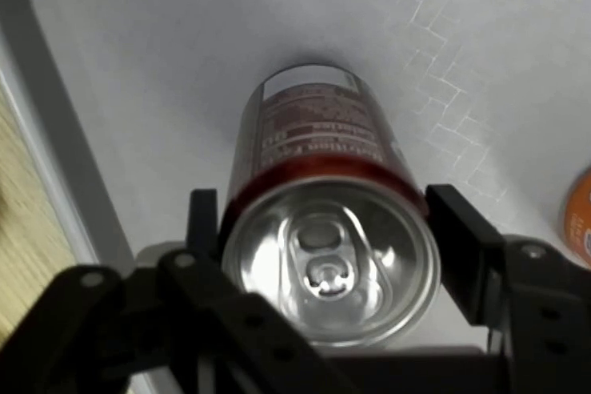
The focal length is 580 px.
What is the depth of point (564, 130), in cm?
23.7
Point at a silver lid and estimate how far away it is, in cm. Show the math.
Position in the image: (329, 248)
Edges: (264, 196), (418, 318)
Apparent span = sqrt((418 - 264)^2 + (318 - 196)^2) = 196 px
Actual span ≈ 5.0 cm
Depth = focal length * actual span / apparent span = 580 * 5.0 / 196 = 14.8 cm
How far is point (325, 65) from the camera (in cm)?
23.9
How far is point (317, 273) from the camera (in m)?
0.148
